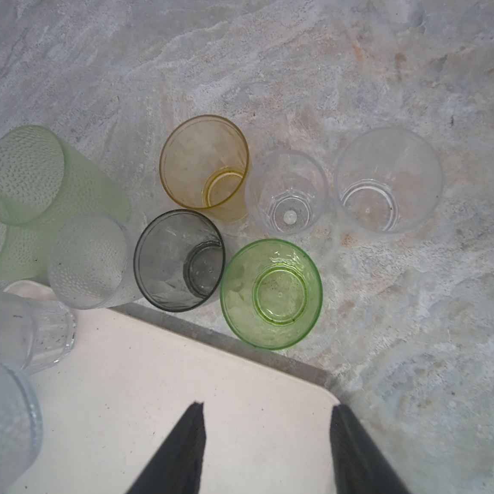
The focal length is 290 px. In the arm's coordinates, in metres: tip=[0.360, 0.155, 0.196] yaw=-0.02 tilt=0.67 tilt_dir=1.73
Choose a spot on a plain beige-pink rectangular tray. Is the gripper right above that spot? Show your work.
Plain beige-pink rectangular tray: at (117, 394)
Going straight down, the gripper lands at: (293, 350)
Gap right in the image ≈ -0.176 m
Gap up in the image ≈ -0.041 m
Image right, in the arm's axes = (cos(yaw), sin(yaw)) = (cos(-0.02), sin(-0.02)) = (1.000, -0.020)
Image up, in the arm's axes = (-sin(yaw), cos(yaw)) = (0.020, 1.000)
Move = gap right × image right + gap up × image up = -0.176 × (1.000, -0.020) + (-0.041) × (0.020, 1.000) = (-0.177, -0.037) m
New position = tip + move = (0.360, 0.155) + (-0.177, -0.037) = (0.183, 0.118) m
Length of the move = √((-0.177)² + (-0.037)²) = 0.181 m
Lined up (within 0.02 m)? 0.181 ≥ 0.02, so no
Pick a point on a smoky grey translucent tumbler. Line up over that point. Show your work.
Smoky grey translucent tumbler: at (180, 248)
Going straight down, the gripper lands at: (293, 350)
Gap right in the image ≈ -0.105 m
Gap up in the image ≈ 0.091 m
Image right, in the arm's axes = (cos(yaw), sin(yaw)) = (cos(-0.02), sin(-0.02)) = (1.000, -0.020)
Image up, in the arm's axes = (-sin(yaw), cos(yaw)) = (0.020, 1.000)
Move = gap right × image right + gap up × image up = -0.105 × (1.000, -0.020) + 0.091 × (0.020, 1.000) = (-0.103, 0.093) m
New position = tip + move = (0.360, 0.155) + (-0.103, 0.093) = (0.257, 0.248) m
Length of the move = √((-0.103)² + 0.093²) = 0.139 m
Lined up before the move (within 0.02 m)? 0.139 ≥ 0.02, so no
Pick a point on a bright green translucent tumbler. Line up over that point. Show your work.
Bright green translucent tumbler: at (271, 280)
Going straight down, the gripper lands at: (293, 350)
Gap right in the image ≈ -0.020 m
Gap up in the image ≈ 0.063 m
Image right, in the arm's axes = (cos(yaw), sin(yaw)) = (cos(-0.02), sin(-0.02)) = (1.000, -0.020)
Image up, in the arm's axes = (-sin(yaw), cos(yaw)) = (0.020, 1.000)
Move = gap right × image right + gap up × image up = -0.020 × (1.000, -0.020) + 0.063 × (0.020, 1.000) = (-0.019, 0.063) m
New position = tip + move = (0.360, 0.155) + (-0.019, 0.063) = (0.341, 0.218) m
Length of the move = √((-0.019)² + 0.063²) = 0.066 m
Lined up before the move (within 0.02 m)? 0.066 ≥ 0.02, so no
